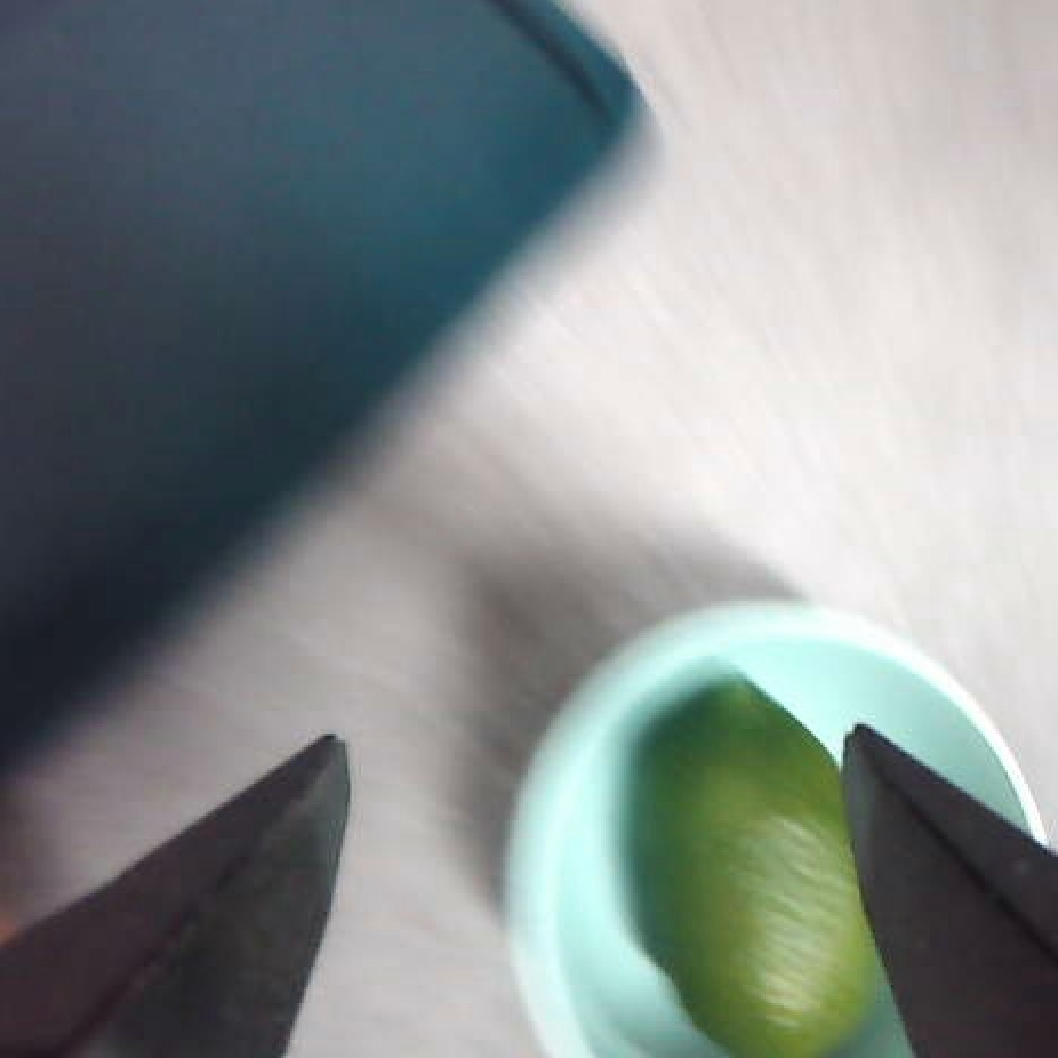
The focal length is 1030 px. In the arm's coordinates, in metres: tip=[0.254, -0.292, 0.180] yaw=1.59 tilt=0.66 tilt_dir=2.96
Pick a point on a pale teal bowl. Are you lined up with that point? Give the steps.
Pale teal bowl: at (599, 1002)
Where the gripper would land if lowered vertically: (513, 793)
Offset right in the picture ≈ 0.022 m
Offset up in the picture ≈ -0.050 m
Picture right, in the arm's axes = (cos(yaw), sin(yaw)) = (cos(1.59), sin(1.59)) = (-0.019, 1.000)
Picture up, in the arm's axes = (-sin(yaw), cos(yaw)) = (-1.000, -0.019)
Move = offset right · picture right + offset up · picture up = 0.022 · (-0.019, 1.000) + (-0.050) · (-1.000, -0.019) = (0.050, 0.023) m
Target = tip + move = (0.254, -0.292) + (0.050, 0.023) = (0.304, -0.269) m
Distance to move = √(0.050² + 0.023²) = 0.055 m
Lined up (within 0.02 m)? 0.055 ≥ 0.02, so no
